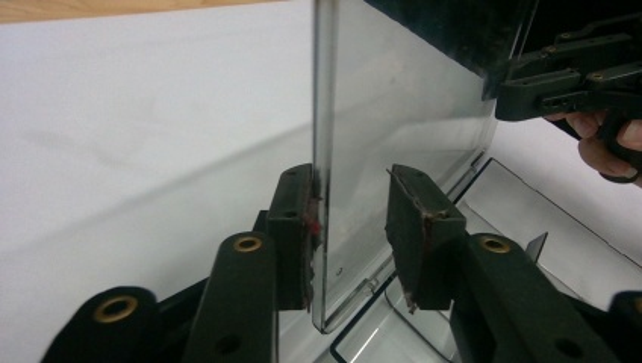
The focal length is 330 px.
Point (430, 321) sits 0.18m from the camera.
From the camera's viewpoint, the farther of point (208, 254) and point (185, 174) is point (185, 174).
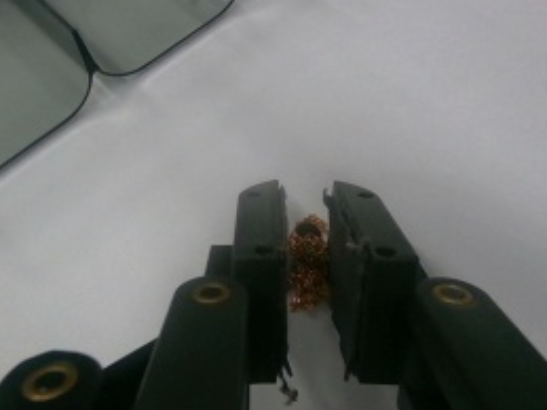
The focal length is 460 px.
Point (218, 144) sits 0.13m from the camera.
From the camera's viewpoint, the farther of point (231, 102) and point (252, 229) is point (231, 102).
